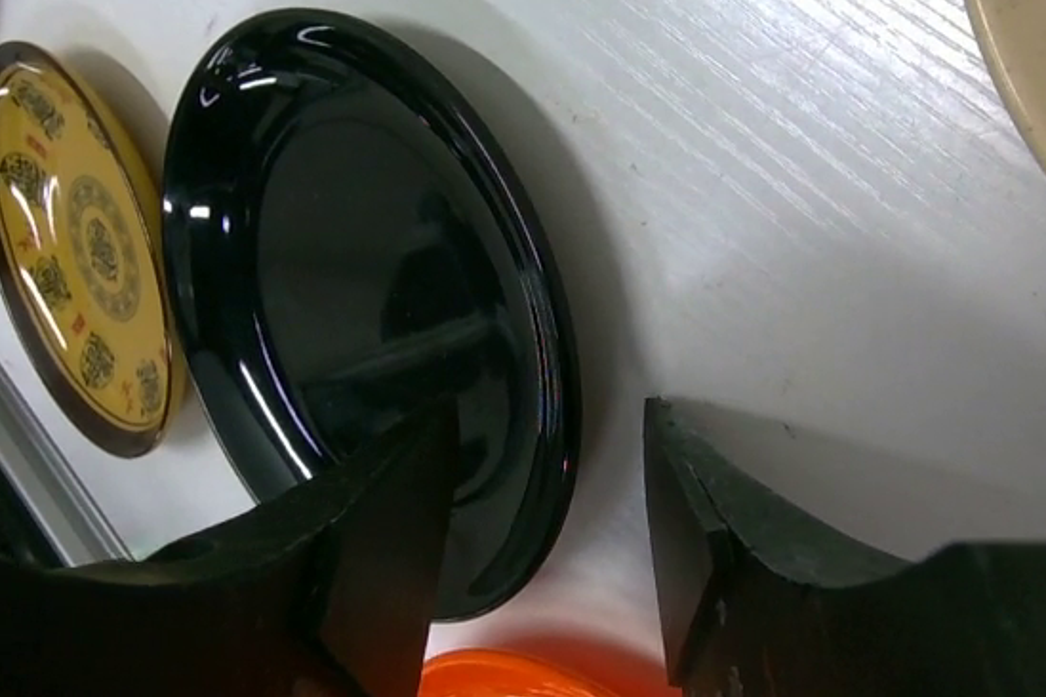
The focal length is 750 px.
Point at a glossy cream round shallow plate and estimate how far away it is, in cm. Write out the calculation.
Position in the image: (67, 199)
Edges: (32, 45), (123, 456)
Span in pixels = √((123 - 32)² + (456 - 45)²) = 421 px
Actual span ≈ 15.1 cm
Depth = focal length × actual span / span in pixels = 750 × 15.1 / 421 = 26.9 cm
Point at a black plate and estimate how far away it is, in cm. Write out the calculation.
Position in the image: (362, 277)
Edges: (266, 13), (476, 614)
Span in pixels = √((476 - 266)² + (614 - 13)²) = 637 px
Actual span ≈ 14.3 cm
Depth = focal length × actual span / span in pixels = 750 × 14.3 / 637 = 16.8 cm
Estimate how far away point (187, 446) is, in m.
0.29
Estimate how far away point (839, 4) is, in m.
0.11
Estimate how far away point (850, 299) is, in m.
0.12
